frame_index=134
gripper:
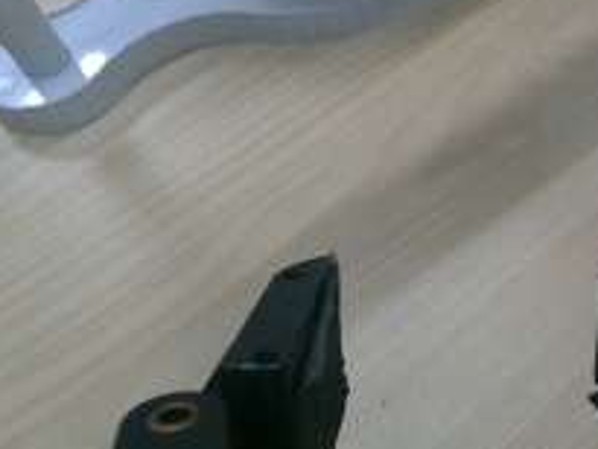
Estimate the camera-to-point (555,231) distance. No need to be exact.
0.21 m
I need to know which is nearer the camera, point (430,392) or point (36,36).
point (430,392)
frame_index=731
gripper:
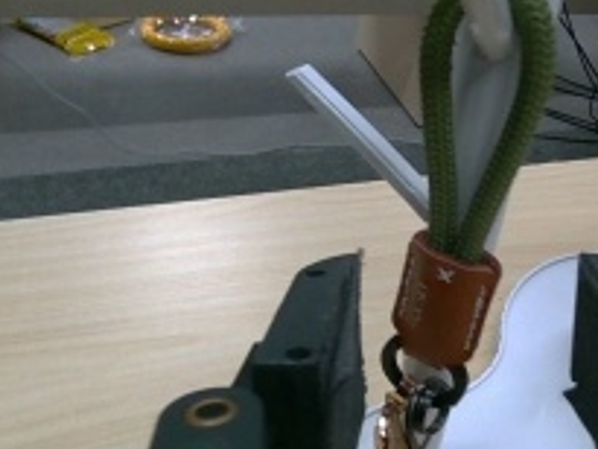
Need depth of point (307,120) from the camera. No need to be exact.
1.82 m
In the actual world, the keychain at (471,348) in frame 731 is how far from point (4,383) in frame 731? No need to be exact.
0.21 m
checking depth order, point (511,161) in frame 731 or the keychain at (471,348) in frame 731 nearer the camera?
point (511,161) in frame 731
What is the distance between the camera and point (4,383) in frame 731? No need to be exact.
0.29 m
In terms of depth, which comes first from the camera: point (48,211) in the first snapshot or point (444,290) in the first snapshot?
point (444,290) in the first snapshot
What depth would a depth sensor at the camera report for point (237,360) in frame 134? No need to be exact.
0.08 m
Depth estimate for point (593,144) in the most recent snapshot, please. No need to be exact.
1.55 m
